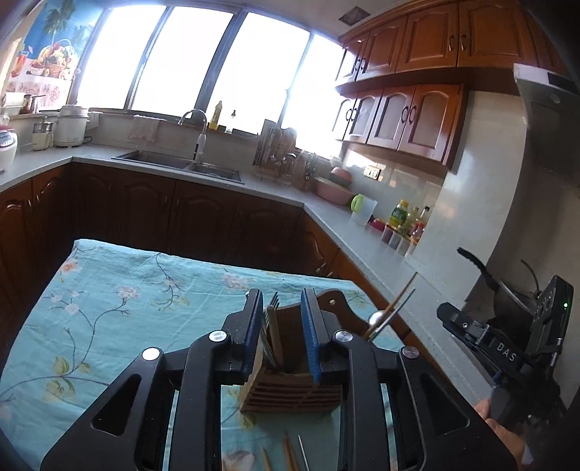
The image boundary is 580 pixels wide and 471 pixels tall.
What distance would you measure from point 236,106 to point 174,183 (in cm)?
94.8

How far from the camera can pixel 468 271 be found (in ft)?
1.935

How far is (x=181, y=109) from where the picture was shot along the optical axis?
1.469 metres

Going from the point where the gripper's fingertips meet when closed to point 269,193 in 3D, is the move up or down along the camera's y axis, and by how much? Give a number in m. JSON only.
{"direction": "up", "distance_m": 0.279}

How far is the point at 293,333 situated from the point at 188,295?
0.258m

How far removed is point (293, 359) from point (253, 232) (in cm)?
108.4

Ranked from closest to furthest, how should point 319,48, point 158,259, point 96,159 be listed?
1. point 158,259
2. point 96,159
3. point 319,48

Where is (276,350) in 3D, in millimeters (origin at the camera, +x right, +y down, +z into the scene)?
(-2, 110, 200)

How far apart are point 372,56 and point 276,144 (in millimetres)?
935

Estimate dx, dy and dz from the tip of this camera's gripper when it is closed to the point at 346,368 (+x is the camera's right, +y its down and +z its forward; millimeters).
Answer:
(24, 11, -64)

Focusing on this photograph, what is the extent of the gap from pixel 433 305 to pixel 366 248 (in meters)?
0.373

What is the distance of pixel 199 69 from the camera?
1.354 m

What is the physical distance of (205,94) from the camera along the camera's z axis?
57.07 inches

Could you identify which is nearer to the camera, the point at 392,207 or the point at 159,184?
the point at 159,184

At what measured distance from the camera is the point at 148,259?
17.38 inches

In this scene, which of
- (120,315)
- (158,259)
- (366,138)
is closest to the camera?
(120,315)

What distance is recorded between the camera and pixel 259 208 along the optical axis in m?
1.225

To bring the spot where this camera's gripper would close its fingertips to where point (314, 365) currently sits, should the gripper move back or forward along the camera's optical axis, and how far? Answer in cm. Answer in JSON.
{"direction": "back", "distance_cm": 5.7}

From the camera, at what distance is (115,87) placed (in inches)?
46.41

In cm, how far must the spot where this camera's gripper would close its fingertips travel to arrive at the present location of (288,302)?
37.6

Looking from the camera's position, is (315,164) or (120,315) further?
(315,164)

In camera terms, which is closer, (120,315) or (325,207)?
(120,315)

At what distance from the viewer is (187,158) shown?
1.446 meters

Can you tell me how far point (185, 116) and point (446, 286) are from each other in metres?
1.701

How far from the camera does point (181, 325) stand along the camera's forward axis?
333 millimetres

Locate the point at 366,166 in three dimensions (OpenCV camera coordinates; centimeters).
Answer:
(69.2, -57.0, 162.5)

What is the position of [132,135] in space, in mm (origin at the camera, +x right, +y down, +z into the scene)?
(-1093, -764, 1271)
